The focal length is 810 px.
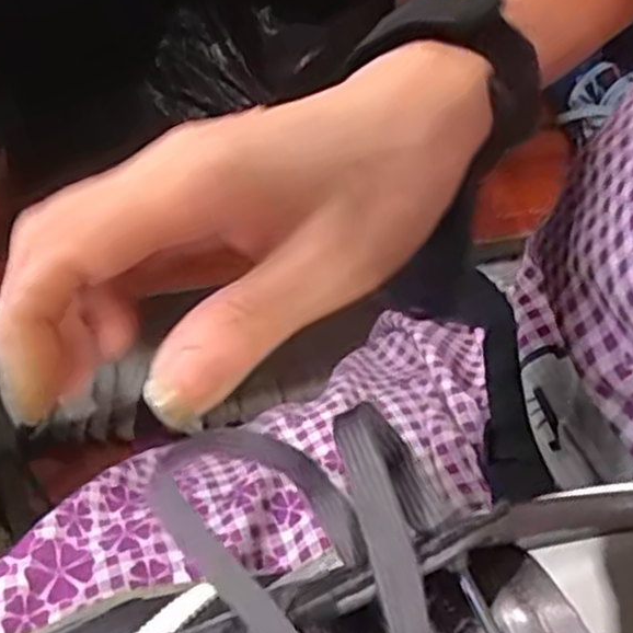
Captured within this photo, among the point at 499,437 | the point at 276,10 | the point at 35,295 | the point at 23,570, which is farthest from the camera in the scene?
the point at 276,10

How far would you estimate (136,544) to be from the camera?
0.312 metres

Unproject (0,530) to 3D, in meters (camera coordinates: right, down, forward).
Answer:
(-0.392, 0.263, 1.009)

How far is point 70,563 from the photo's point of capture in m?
0.304

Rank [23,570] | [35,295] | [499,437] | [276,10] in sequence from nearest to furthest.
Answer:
1. [35,295]
2. [23,570]
3. [499,437]
4. [276,10]

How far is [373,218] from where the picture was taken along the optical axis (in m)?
0.196

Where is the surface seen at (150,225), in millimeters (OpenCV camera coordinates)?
(-39, -21, 185)

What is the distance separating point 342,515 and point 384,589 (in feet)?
0.069

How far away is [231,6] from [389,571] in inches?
19.81

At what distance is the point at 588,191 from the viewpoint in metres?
0.265

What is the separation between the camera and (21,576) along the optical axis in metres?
0.292

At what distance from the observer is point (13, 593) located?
28.7 centimetres

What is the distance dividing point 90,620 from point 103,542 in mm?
87

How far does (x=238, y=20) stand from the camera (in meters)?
0.596

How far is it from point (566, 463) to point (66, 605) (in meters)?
0.181

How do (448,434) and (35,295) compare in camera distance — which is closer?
(35,295)

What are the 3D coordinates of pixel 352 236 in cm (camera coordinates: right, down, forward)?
(0.8, -1.9, 19.3)

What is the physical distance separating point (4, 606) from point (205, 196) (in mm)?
180

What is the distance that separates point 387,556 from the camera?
18.3cm

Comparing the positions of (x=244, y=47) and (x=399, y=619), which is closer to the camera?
(x=399, y=619)

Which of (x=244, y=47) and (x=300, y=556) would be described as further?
(x=244, y=47)

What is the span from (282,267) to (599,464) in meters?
0.150

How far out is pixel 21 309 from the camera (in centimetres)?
17.6
